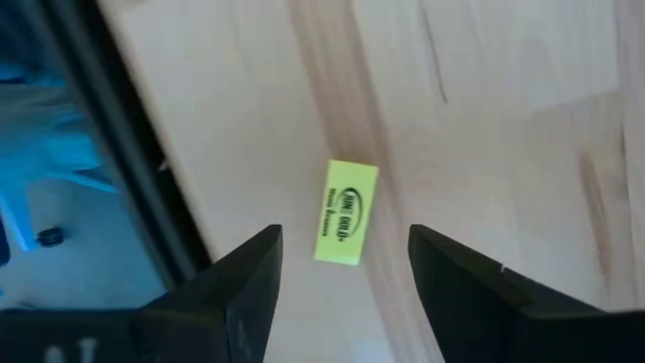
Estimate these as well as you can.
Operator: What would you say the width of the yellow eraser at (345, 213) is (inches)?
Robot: Around 0.9 inches.
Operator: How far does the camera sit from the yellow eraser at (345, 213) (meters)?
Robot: Around 0.154 meters.
